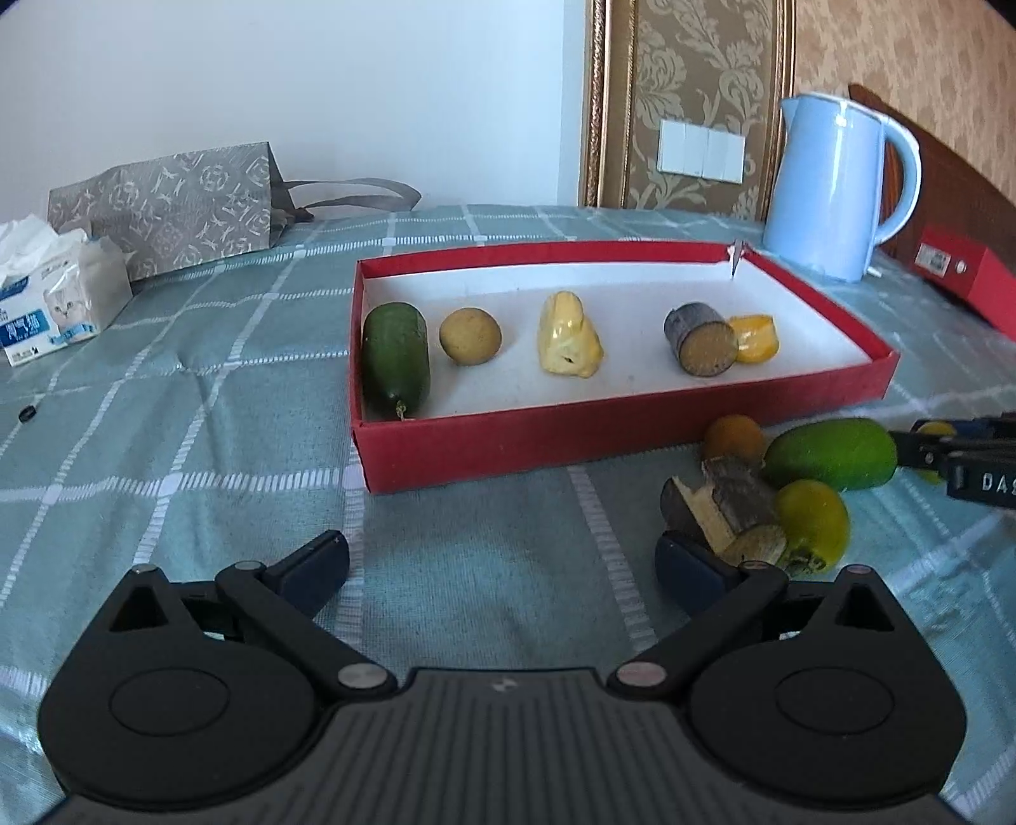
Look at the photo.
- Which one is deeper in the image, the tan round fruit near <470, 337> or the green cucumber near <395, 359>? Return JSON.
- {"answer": "tan round fruit"}
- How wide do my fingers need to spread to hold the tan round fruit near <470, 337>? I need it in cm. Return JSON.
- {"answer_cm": 3.1}
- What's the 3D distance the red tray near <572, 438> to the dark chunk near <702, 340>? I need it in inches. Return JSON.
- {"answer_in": 4.3}
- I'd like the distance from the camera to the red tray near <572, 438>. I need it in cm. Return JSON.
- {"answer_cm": 18.3}
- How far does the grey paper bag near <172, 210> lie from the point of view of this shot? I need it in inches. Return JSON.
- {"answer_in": 14.6}
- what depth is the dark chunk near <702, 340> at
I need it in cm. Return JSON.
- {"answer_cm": 23.6}
